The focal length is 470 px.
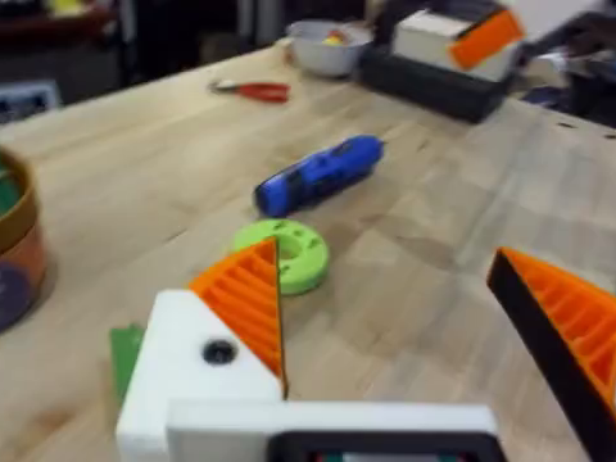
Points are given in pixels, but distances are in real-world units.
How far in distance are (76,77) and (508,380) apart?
3.279 metres

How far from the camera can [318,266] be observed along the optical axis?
41.4 cm

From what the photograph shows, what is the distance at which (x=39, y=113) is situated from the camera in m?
1.428

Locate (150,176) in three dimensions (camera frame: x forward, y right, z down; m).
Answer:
(0.528, -0.181, -0.063)

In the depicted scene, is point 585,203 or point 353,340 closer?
point 353,340

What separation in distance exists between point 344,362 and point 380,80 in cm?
61.1

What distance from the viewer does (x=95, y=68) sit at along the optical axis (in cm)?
315.9

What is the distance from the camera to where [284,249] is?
0.444 metres

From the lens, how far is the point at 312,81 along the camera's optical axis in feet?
2.807

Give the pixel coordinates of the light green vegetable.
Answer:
[127, 359]

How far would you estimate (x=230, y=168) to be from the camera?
566 millimetres

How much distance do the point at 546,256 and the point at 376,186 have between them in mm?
199

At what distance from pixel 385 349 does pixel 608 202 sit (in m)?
0.435

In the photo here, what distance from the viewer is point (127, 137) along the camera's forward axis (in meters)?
0.593

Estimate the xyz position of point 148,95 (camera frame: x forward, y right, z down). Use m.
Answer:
(0.707, -0.246, -0.208)

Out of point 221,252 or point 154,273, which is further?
point 221,252

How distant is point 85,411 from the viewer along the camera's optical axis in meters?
0.295

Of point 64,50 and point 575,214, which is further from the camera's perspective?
point 64,50
